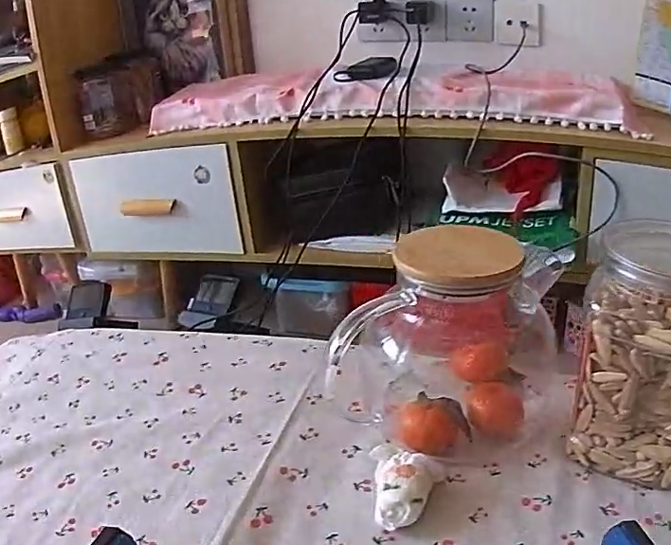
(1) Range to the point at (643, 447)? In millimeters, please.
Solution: 316 mm
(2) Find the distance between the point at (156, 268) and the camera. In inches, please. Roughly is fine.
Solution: 45 in
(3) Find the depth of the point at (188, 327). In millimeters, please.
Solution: 1020 mm
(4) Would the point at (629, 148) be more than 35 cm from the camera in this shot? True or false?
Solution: true
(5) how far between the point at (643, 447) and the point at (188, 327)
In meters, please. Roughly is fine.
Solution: 0.84 m
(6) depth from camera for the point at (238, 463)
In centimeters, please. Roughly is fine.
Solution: 38 cm
